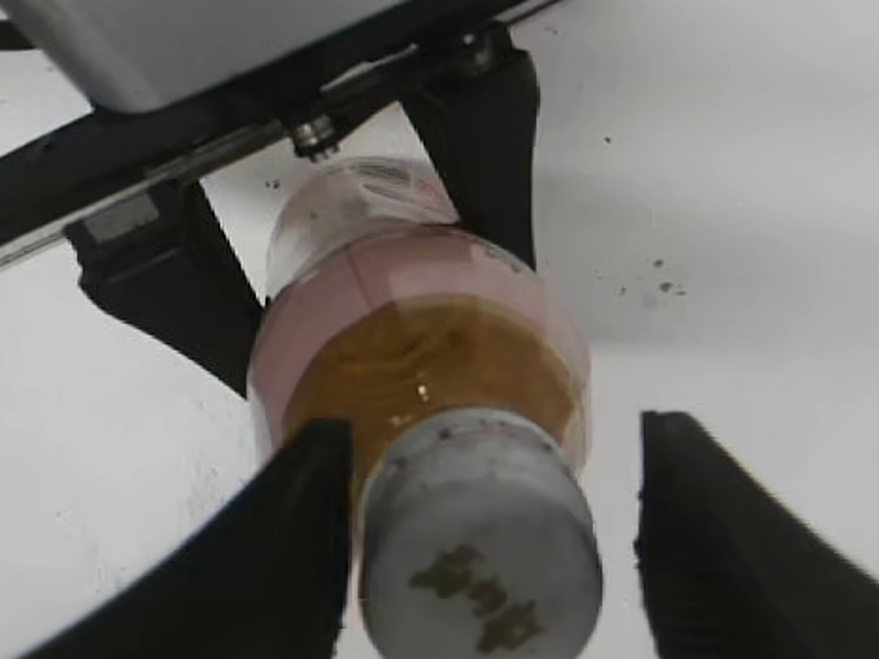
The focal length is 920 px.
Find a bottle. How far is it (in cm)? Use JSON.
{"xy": [407, 328], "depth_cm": 14.4}
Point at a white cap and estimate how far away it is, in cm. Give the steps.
Location: (482, 571)
Opposite edges: (364, 555), (597, 555)
Size in pixels = 597 - 364 = 233 px
Physical size ~ 2.8 cm
Distance = focal length * physical size / size in pixels = 920 * 2.8 / 233 = 11.1 cm
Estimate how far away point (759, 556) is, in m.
0.084
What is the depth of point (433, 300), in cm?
14.8
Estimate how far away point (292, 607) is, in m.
0.093
